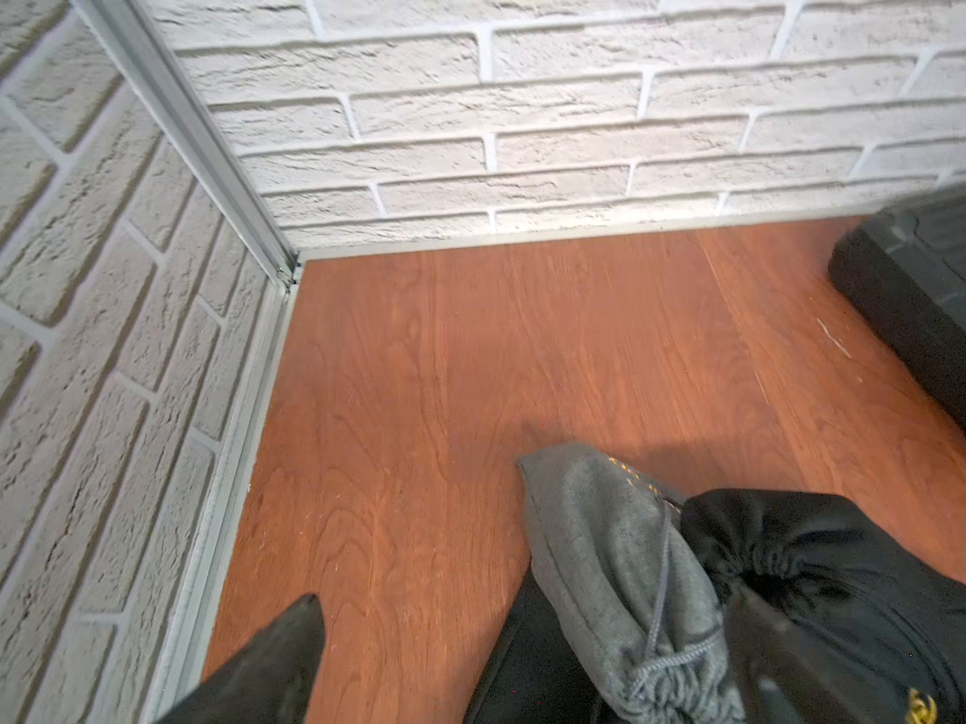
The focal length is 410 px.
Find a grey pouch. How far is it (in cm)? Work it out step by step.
Location: (619, 574)
Opposite edges: (557, 616), (699, 563)
Size in the image = √((699 − 557)² + (616 − 563)²) = 152 px
Actual size ≈ 7.5 cm
Depth = focal length × actual size ÷ size in the image = 410 × 7.5 ÷ 152 = 20.2 cm
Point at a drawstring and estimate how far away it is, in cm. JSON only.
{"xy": [651, 665], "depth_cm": 16.6}
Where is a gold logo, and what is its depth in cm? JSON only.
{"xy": [917, 702], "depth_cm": 19.4}
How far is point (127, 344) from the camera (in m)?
0.33
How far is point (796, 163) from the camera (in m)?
0.54
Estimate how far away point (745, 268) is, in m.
0.50
